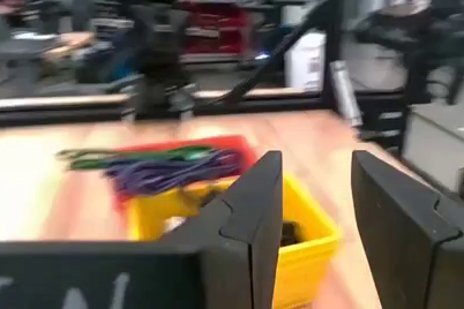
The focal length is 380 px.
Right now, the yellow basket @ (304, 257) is 189 millimeters from the gripper tips.
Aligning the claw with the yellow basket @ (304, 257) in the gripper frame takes 3 millimeters to the right and 144 millimeters down.
